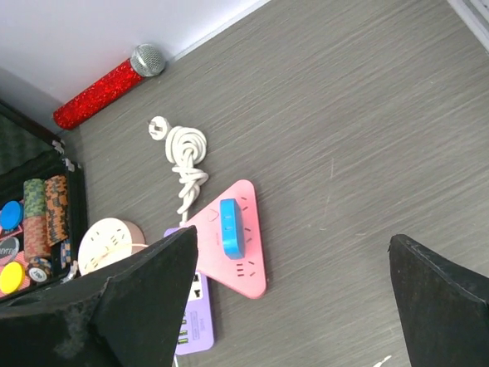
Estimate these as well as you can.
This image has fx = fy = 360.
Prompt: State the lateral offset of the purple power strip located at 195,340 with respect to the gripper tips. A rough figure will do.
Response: 0.12 metres left.

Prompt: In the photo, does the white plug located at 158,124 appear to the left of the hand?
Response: Yes.

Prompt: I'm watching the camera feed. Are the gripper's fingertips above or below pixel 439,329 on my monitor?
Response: Above.

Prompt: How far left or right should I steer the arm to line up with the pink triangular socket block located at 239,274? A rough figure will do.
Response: 0.07 metres left.

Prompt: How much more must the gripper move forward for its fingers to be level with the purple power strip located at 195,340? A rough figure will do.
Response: 0.06 metres.

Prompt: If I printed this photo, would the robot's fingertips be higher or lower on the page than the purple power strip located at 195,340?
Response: Higher.

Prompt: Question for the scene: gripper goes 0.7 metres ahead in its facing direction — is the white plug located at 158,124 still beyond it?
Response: No.

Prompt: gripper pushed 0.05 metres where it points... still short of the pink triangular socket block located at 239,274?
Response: Yes.

